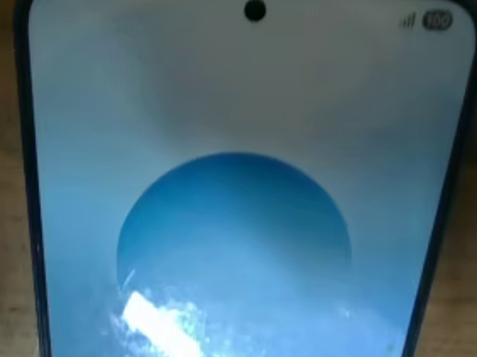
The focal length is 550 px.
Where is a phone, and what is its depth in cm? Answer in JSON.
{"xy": [247, 102], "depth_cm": 9.2}
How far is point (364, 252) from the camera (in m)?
0.102
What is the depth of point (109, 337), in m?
0.110
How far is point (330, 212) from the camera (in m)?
0.099
